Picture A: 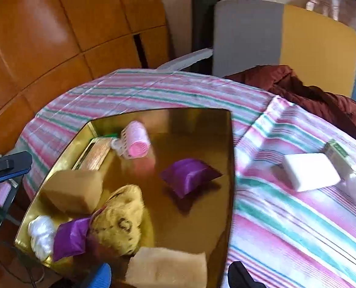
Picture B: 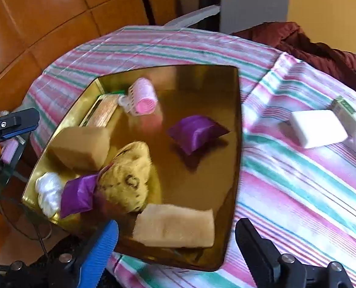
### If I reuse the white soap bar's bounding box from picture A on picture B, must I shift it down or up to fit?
up

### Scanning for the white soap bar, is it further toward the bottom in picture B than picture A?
no

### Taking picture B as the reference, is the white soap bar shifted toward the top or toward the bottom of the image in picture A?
toward the bottom

